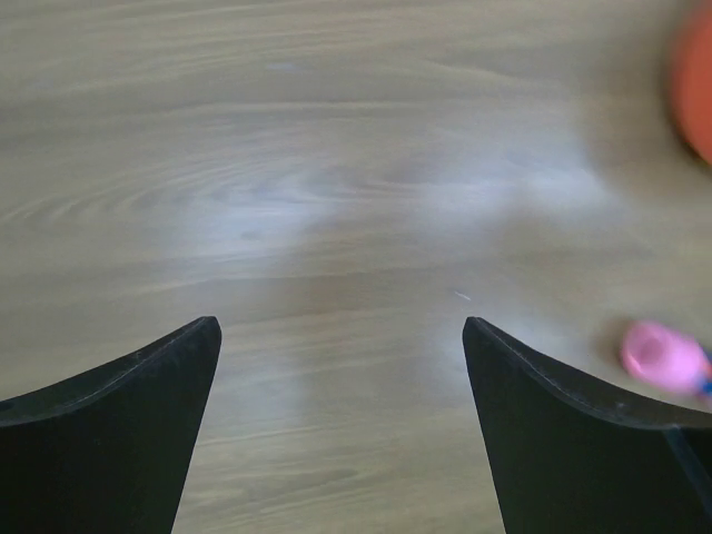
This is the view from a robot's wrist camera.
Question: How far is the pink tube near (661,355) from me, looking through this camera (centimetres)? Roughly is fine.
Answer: It's roughly 30 centimetres from the lens.

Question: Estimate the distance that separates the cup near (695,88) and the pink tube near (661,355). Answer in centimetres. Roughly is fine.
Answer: The distance is about 18 centimetres.

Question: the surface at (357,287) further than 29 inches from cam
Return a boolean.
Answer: False

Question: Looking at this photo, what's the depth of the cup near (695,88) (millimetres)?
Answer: 292 millimetres, roughly.

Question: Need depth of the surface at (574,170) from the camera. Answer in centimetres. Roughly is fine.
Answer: That's 32 centimetres.

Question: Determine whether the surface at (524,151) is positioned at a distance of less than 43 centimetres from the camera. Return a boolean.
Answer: True

